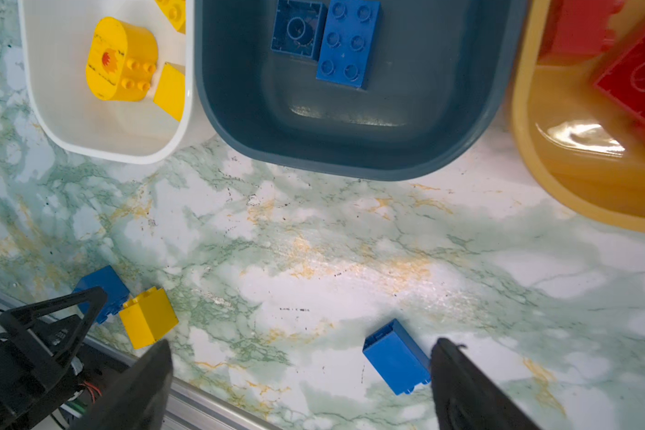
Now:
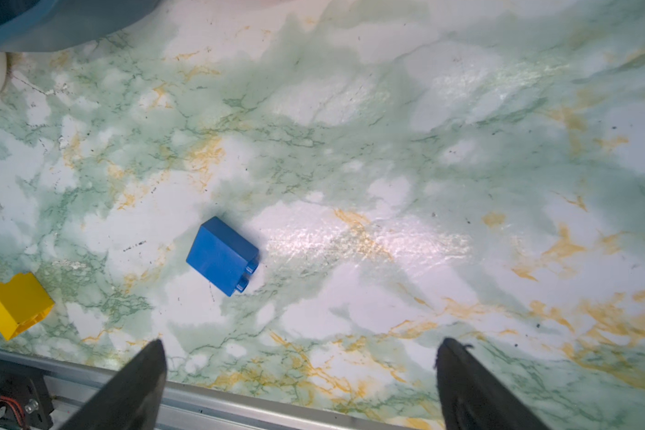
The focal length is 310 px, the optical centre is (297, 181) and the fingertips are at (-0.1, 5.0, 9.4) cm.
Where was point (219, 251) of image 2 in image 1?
[404, 356]
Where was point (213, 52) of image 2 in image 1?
[454, 195]
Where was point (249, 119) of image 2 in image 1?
[467, 259]
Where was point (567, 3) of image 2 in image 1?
out of view
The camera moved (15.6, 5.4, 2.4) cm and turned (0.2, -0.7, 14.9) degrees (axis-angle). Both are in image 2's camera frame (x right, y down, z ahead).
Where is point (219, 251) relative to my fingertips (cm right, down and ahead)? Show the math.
Match in image 1: (404, 356)
Lens distortion: small
Corrected for the turn = (404, 356) rotated by (-0.2, 0.7, -14.9) degrees = (450, 324)
Shift in x = 450 - 219 = 231 px
Pixels from centre = 450 - 297 = 153 px
Depth = (focal length * move right - pixels from centre * move ahead) / shift = (310 * 15.6 - 153 * 2.4) / 231 = (4836 - 367.2) / 231 = 4468.8 / 231 = 19.3 cm
Right of the camera ~ -4.9 cm
Down from the camera ~ 4.1 cm
From the fingertips = (right, down, depth) - fingertips = (-4.9, 4.1, 19.3) - (-0.1, 5.0, 9.4) = (-4.8, -0.9, 9.9) cm
If I closed now, would that point be between the fingertips? no
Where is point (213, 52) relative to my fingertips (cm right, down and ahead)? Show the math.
Match in image 1: (454, 195)
Lens distortion: small
Corrected for the turn = (454, 195) rotated by (-0.2, 0.7, -14.9) degrees = (457, 155)
Shift in x = 457 - 213 = 244 px
Pixels from centre = 457 - 297 = 160 px
Depth = (focal length * move right - pixels from centre * move ahead) / shift = (310 * 15.6 - 160 * 2.4) / 244 = (4836 - 384) / 244 = 4452 / 244 = 18.2 cm
Right of the camera ~ -5.0 cm
Down from the camera ~ -7.2 cm
From the fingertips = (right, down, depth) - fingertips = (-5.0, -7.2, 18.2) - (-0.1, 5.0, 9.4) = (-4.9, -12.2, 8.8) cm
If I closed now, would that point be between the fingertips? no
